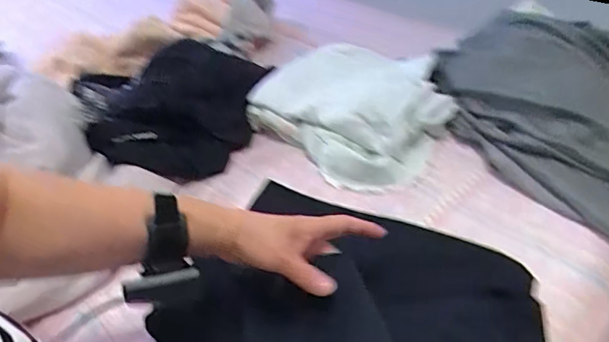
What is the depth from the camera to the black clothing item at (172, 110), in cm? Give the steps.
Edges: (73, 82), (259, 81)
True size across the view ≈ 30.4 cm
Size in pixels = √((259 - 73)² + (82 - 81)²) = 186 px
Focal length ≈ 480 px
Depth = focal length × true size / size in pixels = 480 × 30.4 / 186 = 78.5 cm
